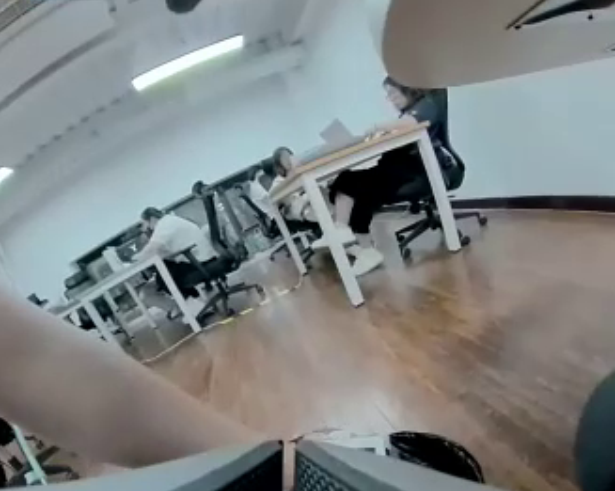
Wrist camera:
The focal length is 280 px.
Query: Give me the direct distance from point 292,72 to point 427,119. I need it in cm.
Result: 263.7 centimetres
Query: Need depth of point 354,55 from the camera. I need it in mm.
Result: 2385 millimetres
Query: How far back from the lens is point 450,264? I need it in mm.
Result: 1303 millimetres
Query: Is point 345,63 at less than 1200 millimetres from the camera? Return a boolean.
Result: False
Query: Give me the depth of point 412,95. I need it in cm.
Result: 152.1 centimetres
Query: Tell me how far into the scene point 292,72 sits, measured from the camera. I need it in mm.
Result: 3464 millimetres
